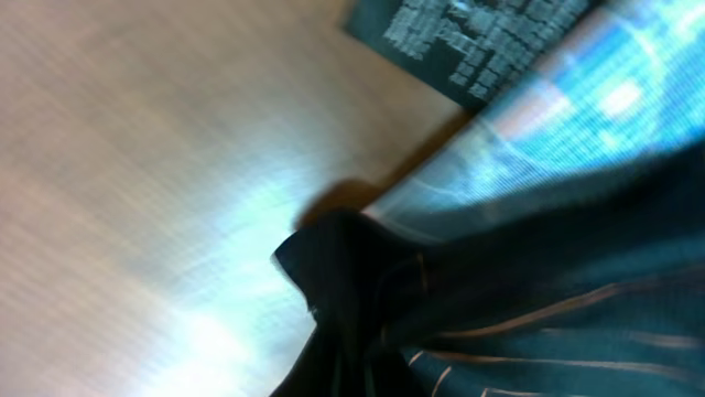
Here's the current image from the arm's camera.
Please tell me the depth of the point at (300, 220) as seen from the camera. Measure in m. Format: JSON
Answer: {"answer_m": 0.090}
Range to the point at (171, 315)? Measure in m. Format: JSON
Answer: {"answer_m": 0.111}
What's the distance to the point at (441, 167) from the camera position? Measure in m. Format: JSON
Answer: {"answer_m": 0.077}
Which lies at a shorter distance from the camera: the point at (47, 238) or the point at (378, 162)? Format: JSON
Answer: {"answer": "point at (378, 162)"}
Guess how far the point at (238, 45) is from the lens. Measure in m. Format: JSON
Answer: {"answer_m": 0.076}
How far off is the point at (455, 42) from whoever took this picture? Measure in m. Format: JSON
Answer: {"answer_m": 0.068}
